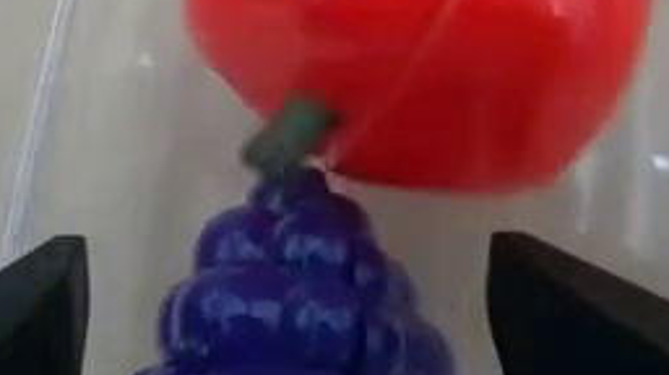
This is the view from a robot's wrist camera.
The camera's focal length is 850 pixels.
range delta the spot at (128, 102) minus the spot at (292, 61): 5.3 cm.
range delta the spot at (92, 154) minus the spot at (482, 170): 4.6 cm.
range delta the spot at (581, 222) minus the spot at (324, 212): 3.4 cm.
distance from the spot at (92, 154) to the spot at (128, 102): 1.2 cm.
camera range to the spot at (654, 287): 15.2 cm.
